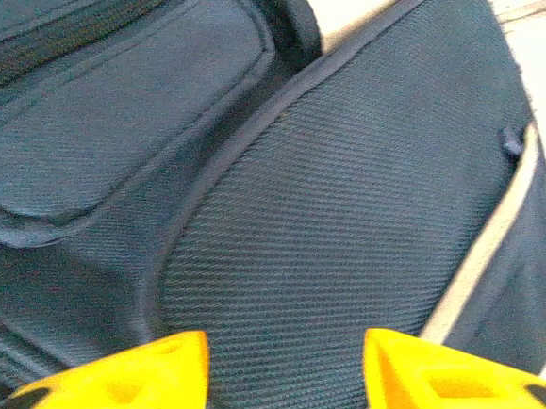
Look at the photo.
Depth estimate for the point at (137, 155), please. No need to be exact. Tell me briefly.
Measured from the camera, the point at (137, 155) is 4 inches away.
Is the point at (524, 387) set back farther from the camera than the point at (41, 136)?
No
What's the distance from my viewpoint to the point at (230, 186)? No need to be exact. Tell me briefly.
The camera is separated from the point at (230, 186) by 4 inches.
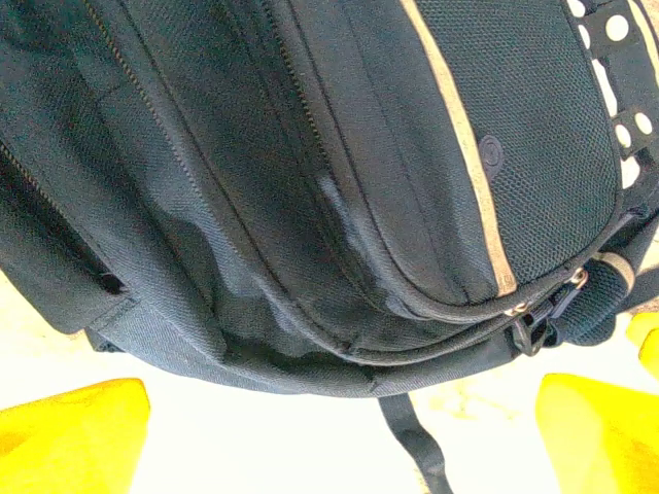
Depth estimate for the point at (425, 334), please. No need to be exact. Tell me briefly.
Measured from the camera, the point at (425, 334) is 6 inches away.
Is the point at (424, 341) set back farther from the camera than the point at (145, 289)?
Yes
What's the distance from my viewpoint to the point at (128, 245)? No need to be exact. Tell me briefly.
The camera is separated from the point at (128, 245) by 5 inches.
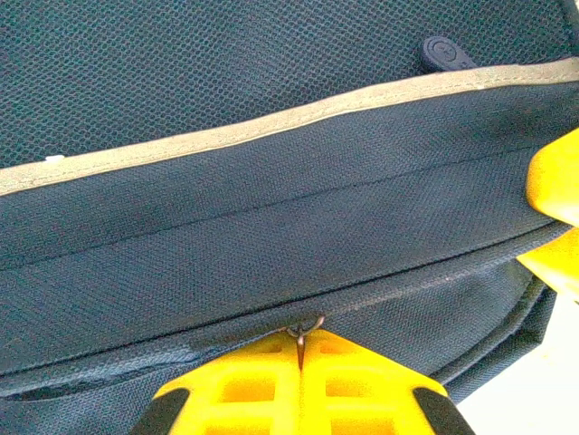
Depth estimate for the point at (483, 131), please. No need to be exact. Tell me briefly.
Measured from the camera, the point at (483, 131) is 5 inches away.
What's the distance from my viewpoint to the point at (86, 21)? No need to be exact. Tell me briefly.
The camera is separated from the point at (86, 21) by 5 inches.
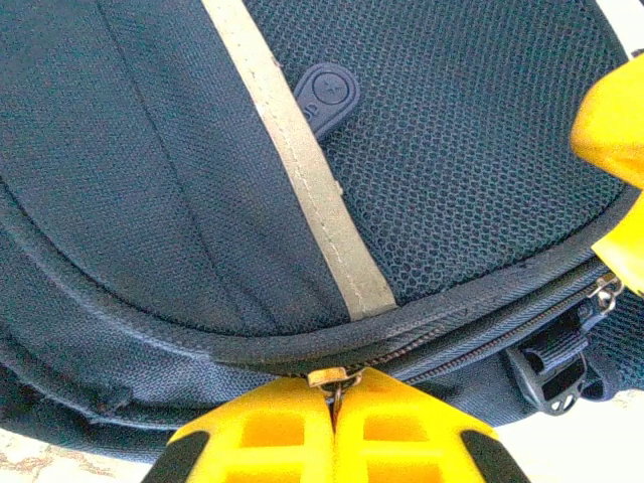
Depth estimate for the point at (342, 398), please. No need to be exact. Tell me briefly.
Measured from the camera, the point at (342, 398) is 3 inches away.
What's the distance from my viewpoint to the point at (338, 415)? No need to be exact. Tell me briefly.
The camera is separated from the point at (338, 415) by 3 inches.
